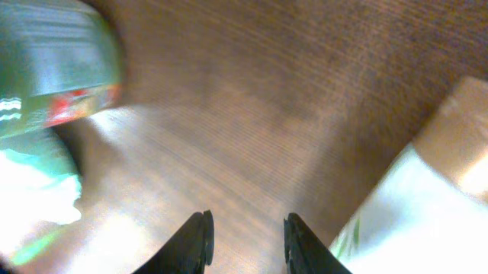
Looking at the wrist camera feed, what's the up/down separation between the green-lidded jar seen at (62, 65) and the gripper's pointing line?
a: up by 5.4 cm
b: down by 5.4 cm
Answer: a: up by 5.4 cm
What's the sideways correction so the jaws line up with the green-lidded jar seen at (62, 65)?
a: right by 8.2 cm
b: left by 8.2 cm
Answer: b: left by 8.2 cm
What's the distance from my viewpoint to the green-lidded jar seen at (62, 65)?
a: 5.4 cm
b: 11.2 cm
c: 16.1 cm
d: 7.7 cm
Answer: b: 11.2 cm
